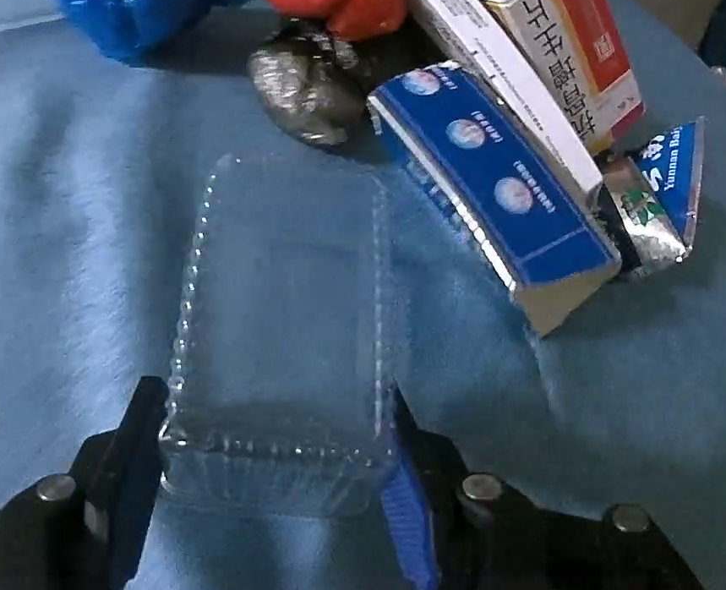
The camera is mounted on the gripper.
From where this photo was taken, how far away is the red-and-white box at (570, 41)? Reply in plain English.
Close to 6.6 inches.

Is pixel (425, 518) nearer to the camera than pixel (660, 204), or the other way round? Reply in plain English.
Pixel (425, 518) is closer to the camera.

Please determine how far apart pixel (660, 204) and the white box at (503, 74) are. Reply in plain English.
Roughly 3.8 inches in a straight line.

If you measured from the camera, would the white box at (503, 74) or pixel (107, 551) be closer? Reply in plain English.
pixel (107, 551)

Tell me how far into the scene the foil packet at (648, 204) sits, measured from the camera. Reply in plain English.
About 7.4 inches.

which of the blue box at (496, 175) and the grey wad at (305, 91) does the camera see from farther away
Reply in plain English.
It's the grey wad.

